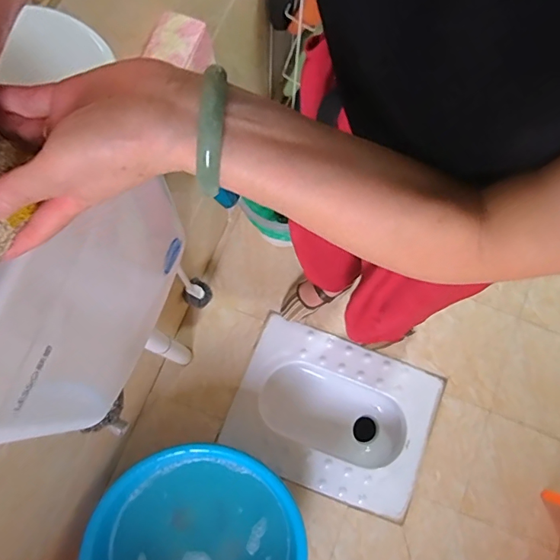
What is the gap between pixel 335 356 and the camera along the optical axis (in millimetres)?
1275

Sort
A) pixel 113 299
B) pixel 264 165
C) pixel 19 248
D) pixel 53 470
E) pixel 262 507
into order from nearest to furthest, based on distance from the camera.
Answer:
1. pixel 264 165
2. pixel 19 248
3. pixel 113 299
4. pixel 53 470
5. pixel 262 507

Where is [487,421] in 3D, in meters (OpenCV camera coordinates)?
(0.600, 0.412, 1.229)

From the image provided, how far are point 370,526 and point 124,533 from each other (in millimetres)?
628

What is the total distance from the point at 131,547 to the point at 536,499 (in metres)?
1.060

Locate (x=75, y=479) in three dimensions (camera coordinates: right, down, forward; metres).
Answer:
(-0.429, 0.426, 0.945)

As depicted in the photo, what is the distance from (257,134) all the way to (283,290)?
104.5 cm

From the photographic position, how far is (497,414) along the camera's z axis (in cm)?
121.9

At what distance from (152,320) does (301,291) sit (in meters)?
0.629

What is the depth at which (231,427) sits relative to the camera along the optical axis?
1207 mm

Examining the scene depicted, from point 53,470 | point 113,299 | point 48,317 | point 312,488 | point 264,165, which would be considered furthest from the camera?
point 312,488

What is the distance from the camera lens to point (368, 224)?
280 mm

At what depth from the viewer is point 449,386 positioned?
1240 mm

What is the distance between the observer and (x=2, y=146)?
289 mm

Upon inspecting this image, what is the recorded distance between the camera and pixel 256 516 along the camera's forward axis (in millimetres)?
1061

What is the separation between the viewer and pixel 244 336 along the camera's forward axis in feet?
4.212

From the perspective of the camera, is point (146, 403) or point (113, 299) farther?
point (146, 403)

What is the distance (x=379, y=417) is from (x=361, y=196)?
116.7cm

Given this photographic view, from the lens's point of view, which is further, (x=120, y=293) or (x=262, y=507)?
(x=262, y=507)

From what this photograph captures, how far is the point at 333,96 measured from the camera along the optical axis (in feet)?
1.585

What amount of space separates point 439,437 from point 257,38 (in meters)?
1.098

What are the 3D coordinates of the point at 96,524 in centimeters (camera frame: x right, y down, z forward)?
(-40.3, 54.1, 96.8)

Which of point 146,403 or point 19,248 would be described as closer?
point 19,248
